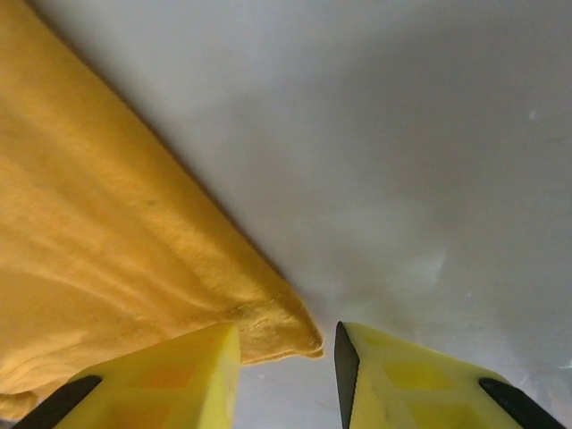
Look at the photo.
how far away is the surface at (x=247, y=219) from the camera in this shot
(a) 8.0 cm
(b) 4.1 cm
(a)
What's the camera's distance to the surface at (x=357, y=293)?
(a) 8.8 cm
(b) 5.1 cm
(a)
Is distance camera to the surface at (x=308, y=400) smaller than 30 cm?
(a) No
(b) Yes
(b)
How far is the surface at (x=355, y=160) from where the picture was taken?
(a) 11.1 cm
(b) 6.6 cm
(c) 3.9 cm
(b)
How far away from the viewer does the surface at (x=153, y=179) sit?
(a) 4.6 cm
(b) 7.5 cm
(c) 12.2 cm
(b)
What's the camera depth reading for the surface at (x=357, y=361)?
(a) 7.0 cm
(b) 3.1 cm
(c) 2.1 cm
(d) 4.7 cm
(a)
